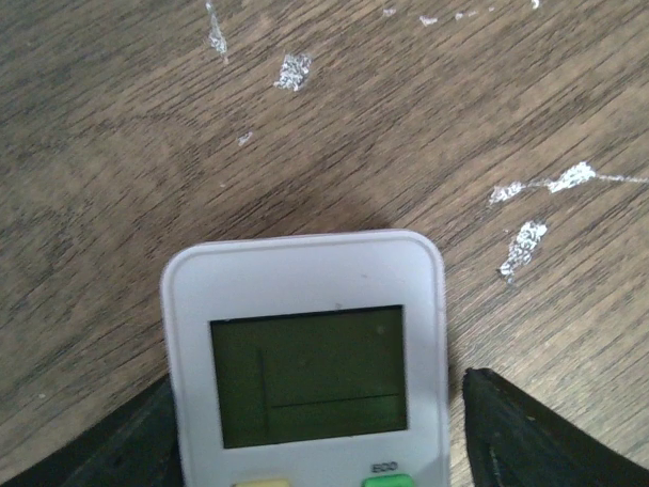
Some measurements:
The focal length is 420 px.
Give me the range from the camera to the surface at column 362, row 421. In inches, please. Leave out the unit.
3.3

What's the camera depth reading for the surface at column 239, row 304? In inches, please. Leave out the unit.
3.2

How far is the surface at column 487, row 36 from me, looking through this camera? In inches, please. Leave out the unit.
3.7

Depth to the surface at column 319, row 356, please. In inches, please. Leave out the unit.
3.2

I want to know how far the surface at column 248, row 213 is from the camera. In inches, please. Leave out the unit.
3.7

